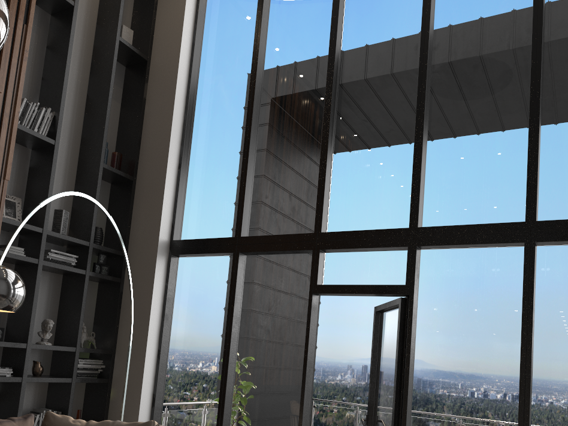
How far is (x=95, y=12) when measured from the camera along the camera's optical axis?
19.6ft

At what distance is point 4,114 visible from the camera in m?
4.37

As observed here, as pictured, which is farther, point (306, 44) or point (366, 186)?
point (306, 44)

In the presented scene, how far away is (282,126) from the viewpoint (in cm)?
531

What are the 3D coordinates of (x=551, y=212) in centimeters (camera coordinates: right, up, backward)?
(195, 0, -385)

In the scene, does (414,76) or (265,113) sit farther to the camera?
(265,113)

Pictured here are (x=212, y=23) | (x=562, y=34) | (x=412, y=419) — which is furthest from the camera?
(x=212, y=23)

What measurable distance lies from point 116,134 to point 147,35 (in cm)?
114

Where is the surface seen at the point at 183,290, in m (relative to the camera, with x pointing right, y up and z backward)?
(-1.04, -0.79, -5.37)

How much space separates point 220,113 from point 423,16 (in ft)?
7.19

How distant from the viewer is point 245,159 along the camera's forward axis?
209 inches

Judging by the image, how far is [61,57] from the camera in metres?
5.22

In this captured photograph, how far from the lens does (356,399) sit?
2142 cm

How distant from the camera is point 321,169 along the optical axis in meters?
4.83

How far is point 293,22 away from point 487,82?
6.95 feet

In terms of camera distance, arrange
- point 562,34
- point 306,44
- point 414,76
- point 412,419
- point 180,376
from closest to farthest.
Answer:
point 412,419
point 562,34
point 414,76
point 180,376
point 306,44

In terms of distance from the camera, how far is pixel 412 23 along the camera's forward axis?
490 centimetres

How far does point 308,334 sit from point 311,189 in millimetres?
1354

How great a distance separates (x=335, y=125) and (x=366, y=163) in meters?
0.54

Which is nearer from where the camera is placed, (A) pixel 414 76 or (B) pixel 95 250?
(A) pixel 414 76

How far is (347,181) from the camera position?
15.7ft

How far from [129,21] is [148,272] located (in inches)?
116

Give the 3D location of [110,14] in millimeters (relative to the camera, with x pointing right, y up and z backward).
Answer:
(-1792, 2014, -5876)
